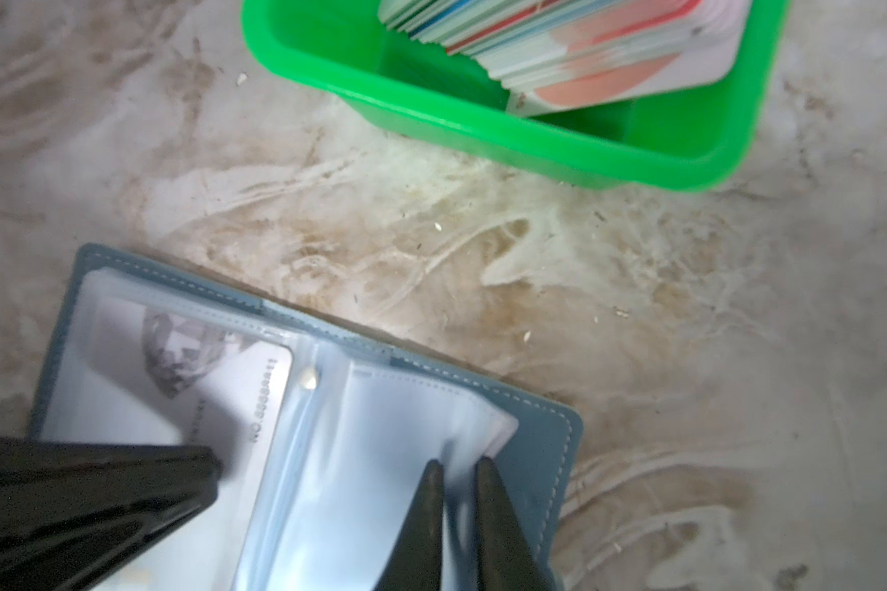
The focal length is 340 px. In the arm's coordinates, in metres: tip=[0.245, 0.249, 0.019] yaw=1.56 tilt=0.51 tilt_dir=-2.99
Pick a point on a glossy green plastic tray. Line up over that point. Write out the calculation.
Glossy green plastic tray: pixel (697, 152)
Where the gripper would land: (463, 475)
Offset right in the image: about 0.046 m
Offset up in the image: about 0.072 m
Image right, in the arm's axes = (cos(yaw), sin(yaw)) = (cos(1.56), sin(1.56)) = (0.011, 1.000)
Image up, in the arm's axes = (-sin(yaw), cos(yaw)) = (-1.000, 0.011)
Move = offset right * image right + offset up * image up = 0.046 * (0.011, 1.000) + 0.072 * (-1.000, 0.011) = (-0.071, 0.047) m
New position = tip + move = (0.245, 0.249) + (-0.071, 0.047) = (0.174, 0.296) m
Distance to move = sqrt((-0.071)^2 + 0.047^2) = 0.085 m
Already lined up (within 0.02 m)? 0.085 >= 0.02, so no
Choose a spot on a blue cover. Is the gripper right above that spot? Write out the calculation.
Blue cover: pixel (534, 462)
Where the gripper would land: (463, 475)
Offset right in the image: about 0.020 m
Offset up in the image: about 0.002 m
Image right, in the arm's axes = (cos(yaw), sin(yaw)) = (cos(1.56), sin(1.56)) = (0.011, 1.000)
Image up, in the arm's axes = (-sin(yaw), cos(yaw)) = (-1.000, 0.011)
Move = offset right * image right + offset up * image up = 0.020 * (0.011, 1.000) + 0.002 * (-1.000, 0.011) = (-0.002, 0.020) m
New position = tip + move = (0.245, 0.249) + (-0.002, 0.020) = (0.243, 0.269) m
Distance to move = sqrt((-0.002)^2 + 0.020^2) = 0.02010 m
Lined up (within 0.02 m)? 0.02010 >= 0.02, so no
